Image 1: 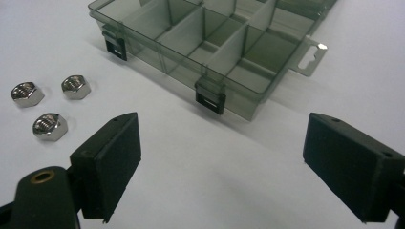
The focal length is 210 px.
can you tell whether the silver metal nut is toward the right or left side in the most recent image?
left

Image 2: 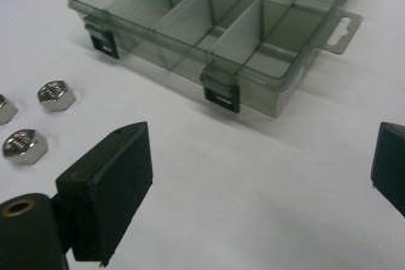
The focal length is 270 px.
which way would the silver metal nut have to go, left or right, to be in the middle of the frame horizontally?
right

